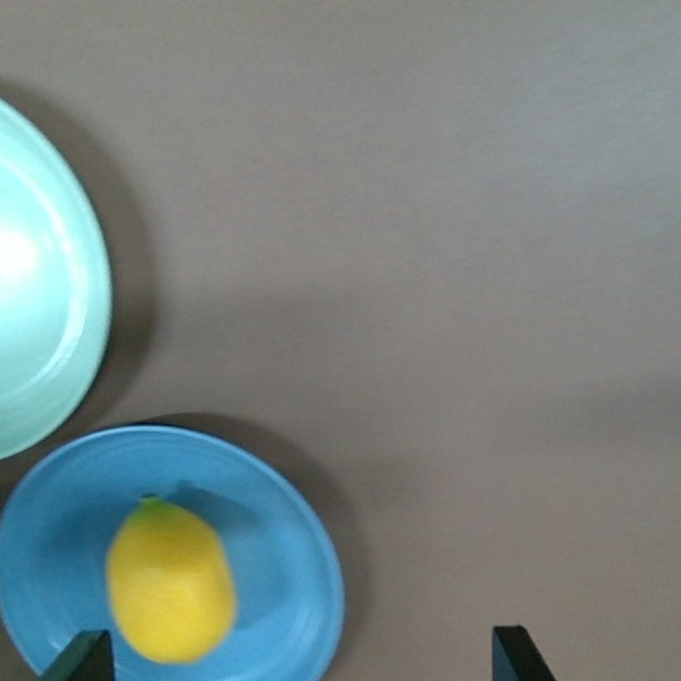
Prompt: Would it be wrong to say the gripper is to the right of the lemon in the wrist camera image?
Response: no

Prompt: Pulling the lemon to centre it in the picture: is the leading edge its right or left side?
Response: right

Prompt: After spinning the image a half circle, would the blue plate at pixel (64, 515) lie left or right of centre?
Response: right

